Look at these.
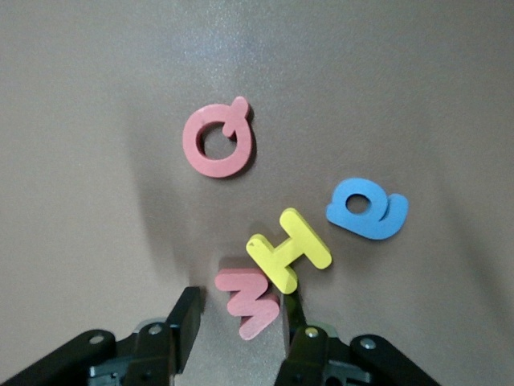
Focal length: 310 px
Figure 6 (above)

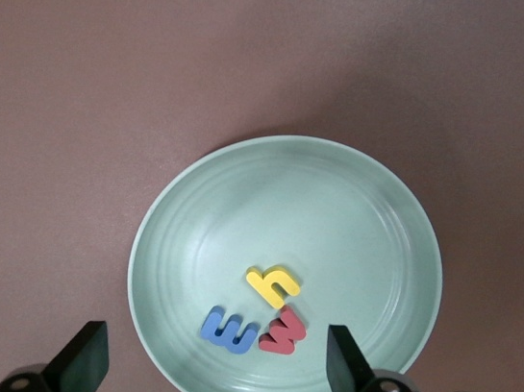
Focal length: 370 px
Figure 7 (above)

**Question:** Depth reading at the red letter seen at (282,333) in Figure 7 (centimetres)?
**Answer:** 26.1 cm

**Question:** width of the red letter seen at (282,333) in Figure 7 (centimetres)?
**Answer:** 3.3 cm

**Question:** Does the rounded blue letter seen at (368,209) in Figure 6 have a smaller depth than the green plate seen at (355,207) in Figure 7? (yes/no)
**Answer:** yes

